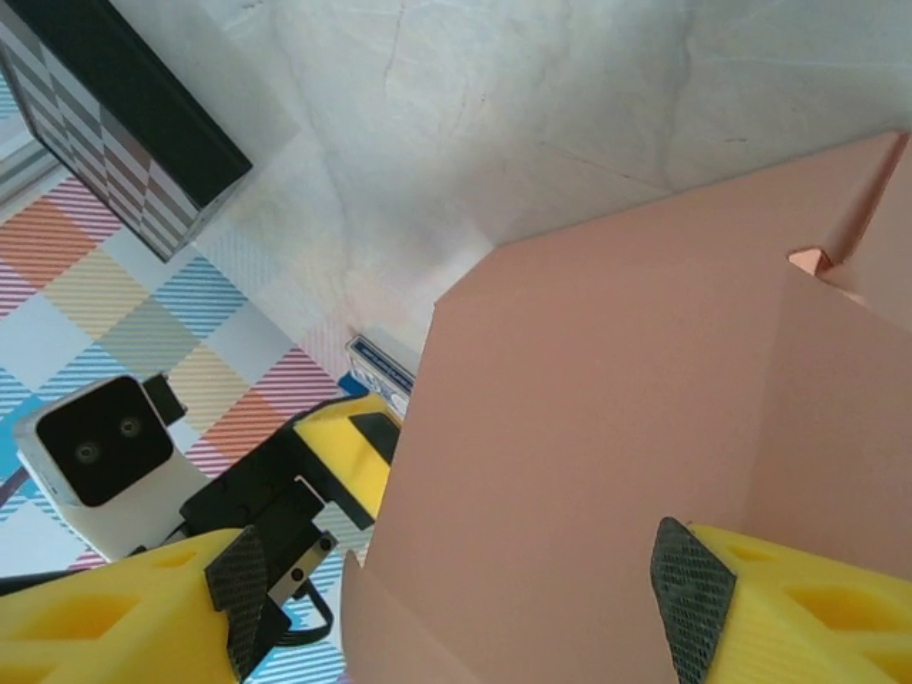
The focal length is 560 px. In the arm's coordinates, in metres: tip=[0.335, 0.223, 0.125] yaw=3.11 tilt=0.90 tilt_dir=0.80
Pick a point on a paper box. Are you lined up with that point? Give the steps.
Paper box: at (641, 384)
Where the gripper would land if it went straight down: (707, 235)
Offset right in the image ≈ 0.007 m (as if seen from straight overhead; perspective puts the point's pixel left of the landing spot)
Offset up in the image ≈ -0.014 m
Image right, in the arm's axes = (cos(yaw), sin(yaw)) = (cos(3.11), sin(3.11)) = (-1.000, 0.032)
Image up, in the arm's axes = (-sin(yaw), cos(yaw)) = (-0.032, -1.000)
Move = offset right × image right + offset up × image up = 0.007 × (-1.000, 0.032) + (-0.014) × (-0.032, -1.000) = (-0.007, 0.014) m
Target = tip + move = (0.335, 0.223) + (-0.007, 0.014) = (0.328, 0.237) m
Distance to move = √((-0.007)² + 0.014²) = 0.016 m
Lined up (within 0.02 m)? 0.016 < 0.02, so yes
